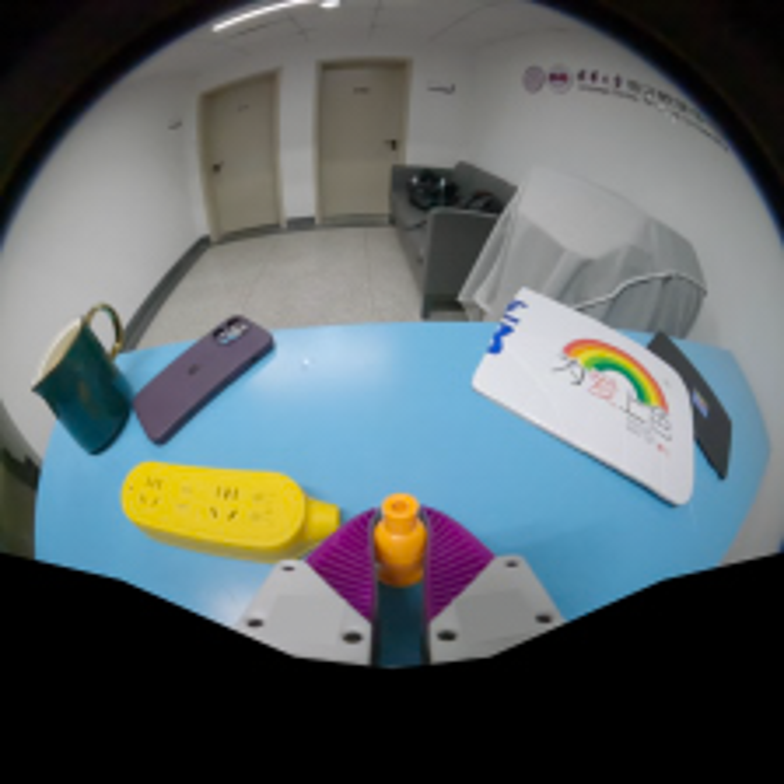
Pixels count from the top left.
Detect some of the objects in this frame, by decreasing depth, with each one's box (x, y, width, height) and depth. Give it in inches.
1. black bag: [406, 168, 52, 42]; 80.9 in
2. black bag: [462, 192, 42, 22]; 66.9 in
3. gray sofa: [388, 161, 126, 157]; 56.3 in
4. white rainbow board: [472, 290, 221, 214]; 11.3 in
5. purple smartphone: [133, 315, 140, 129]; 11.3 in
6. yellow power strip: [122, 462, 218, 102]; 6.2 in

